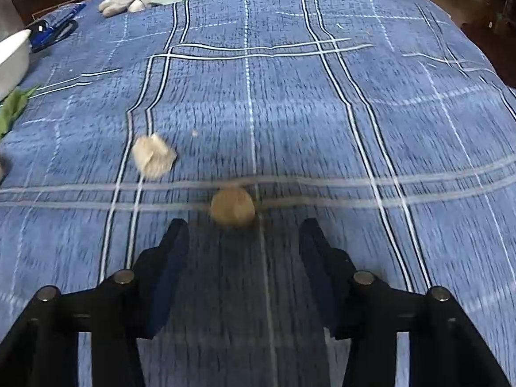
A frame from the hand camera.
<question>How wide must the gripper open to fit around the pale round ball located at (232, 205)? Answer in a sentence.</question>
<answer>To fit around the pale round ball located at (232, 205), the fingers should spread 22 mm.</answer>
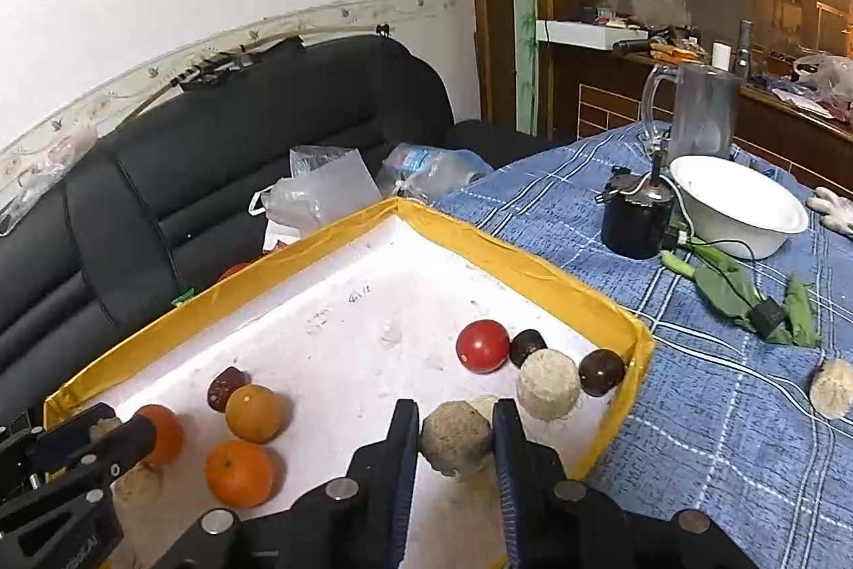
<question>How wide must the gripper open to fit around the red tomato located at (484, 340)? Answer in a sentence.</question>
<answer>To fit around the red tomato located at (484, 340), the fingers should spread 30 mm.</answer>
